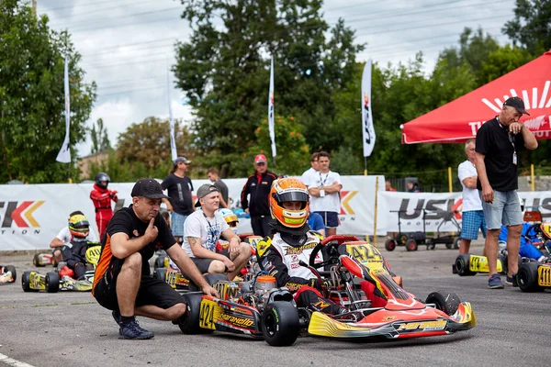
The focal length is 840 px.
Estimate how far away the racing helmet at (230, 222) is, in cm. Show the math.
Edges: (220, 208), (236, 232)
Real size: about 40.8 cm
Apparent size = sqrt((236 - 220)^2 + (232 - 208)^2) = 29 px
Depth = focal length * real size / apparent size = 840 * 40.8 / 29 = 1181.8 cm
